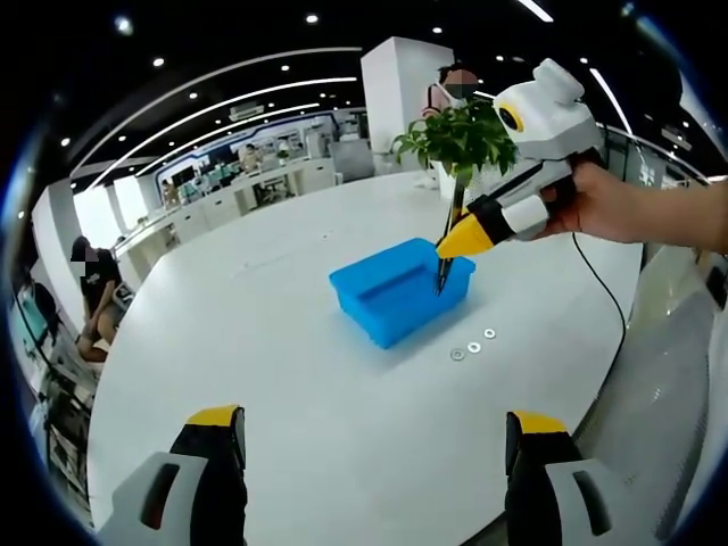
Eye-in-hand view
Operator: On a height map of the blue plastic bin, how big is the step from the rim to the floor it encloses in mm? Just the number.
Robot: 49
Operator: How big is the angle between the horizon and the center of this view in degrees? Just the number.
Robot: 33
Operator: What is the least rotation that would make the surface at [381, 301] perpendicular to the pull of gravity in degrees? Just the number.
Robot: 2
